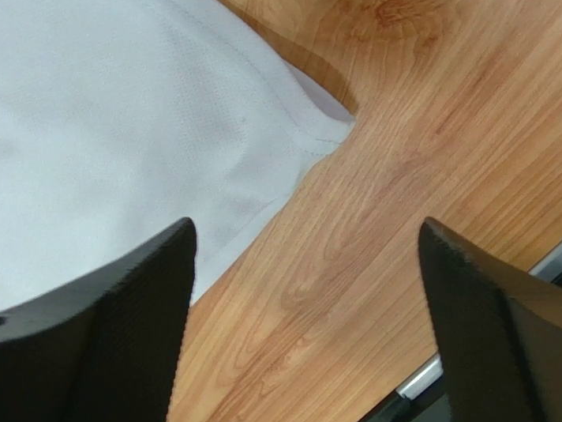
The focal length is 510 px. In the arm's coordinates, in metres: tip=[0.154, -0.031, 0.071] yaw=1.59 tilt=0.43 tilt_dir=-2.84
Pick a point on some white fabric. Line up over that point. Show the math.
White fabric: pixel (57, 106)
Spot straight below the gripper: (332, 138)
Error right in the image: about -0.118 m
Error up in the image: about 0.010 m
Image right, in the arm's axes = (cos(yaw), sin(yaw)) = (cos(1.59), sin(1.59)) = (-0.019, 1.000)
Image up, in the arm's axes = (-sin(yaw), cos(yaw)) = (-1.000, -0.019)
Move = error right * image right + error up * image up = -0.118 * (-0.019, 1.000) + 0.010 * (-1.000, -0.019) = (-0.008, -0.118) m
Target = tip + move = (0.154, -0.031) + (-0.008, -0.118) = (0.146, -0.149) m
Distance to move = sqrt((-0.008)^2 + (-0.118)^2) = 0.118 m
Already lined up (within 0.02 m)? 0.118 >= 0.02, so no
